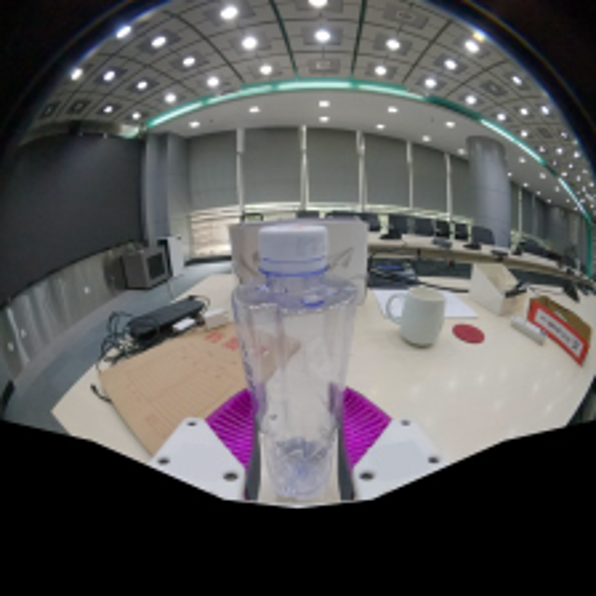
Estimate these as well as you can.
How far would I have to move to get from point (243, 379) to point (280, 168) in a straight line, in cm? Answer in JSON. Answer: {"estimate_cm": 528}
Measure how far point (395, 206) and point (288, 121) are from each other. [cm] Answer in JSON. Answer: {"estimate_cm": 328}
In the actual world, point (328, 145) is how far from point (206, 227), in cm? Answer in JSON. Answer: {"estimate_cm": 346}
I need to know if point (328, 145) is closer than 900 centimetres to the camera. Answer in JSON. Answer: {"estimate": true}
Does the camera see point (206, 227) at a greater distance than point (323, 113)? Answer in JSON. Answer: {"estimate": true}
